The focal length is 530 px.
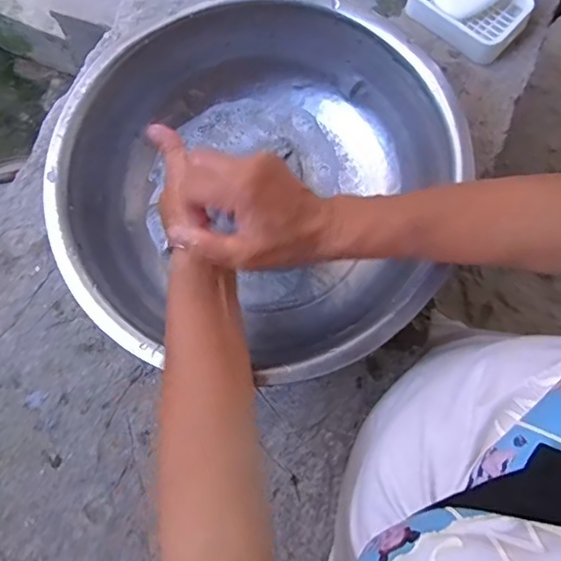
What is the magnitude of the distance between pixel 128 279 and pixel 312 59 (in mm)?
286

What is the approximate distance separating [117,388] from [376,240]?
31.5 cm

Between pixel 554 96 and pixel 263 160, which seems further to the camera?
pixel 554 96

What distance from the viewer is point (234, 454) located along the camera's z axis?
0.34 meters

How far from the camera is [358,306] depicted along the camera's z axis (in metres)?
0.50

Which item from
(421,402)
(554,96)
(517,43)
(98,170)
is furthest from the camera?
(554,96)

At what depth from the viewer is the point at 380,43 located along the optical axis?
473 mm

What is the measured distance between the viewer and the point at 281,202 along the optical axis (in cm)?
35.0

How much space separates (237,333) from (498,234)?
186mm

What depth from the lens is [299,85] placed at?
55.5 cm

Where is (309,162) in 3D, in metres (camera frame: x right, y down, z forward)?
(0.031, -0.128, 0.561)

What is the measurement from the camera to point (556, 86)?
1.26m

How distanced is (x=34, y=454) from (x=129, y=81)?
0.37m

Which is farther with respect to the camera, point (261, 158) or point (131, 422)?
point (131, 422)

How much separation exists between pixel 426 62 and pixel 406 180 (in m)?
0.11

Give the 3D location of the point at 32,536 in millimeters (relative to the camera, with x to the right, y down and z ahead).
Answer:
(-234, 239, 520)

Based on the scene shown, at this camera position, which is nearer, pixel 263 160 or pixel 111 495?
pixel 263 160

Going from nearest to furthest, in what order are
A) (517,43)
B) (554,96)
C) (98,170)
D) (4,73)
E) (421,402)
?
(421,402)
(98,170)
(517,43)
(554,96)
(4,73)

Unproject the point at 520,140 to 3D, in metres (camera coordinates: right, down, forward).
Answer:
(0.574, -0.339, 1.253)

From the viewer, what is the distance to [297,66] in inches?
21.18

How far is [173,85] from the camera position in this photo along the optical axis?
0.54 meters

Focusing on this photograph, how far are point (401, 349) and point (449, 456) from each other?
8.54 inches

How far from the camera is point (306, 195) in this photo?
366 mm
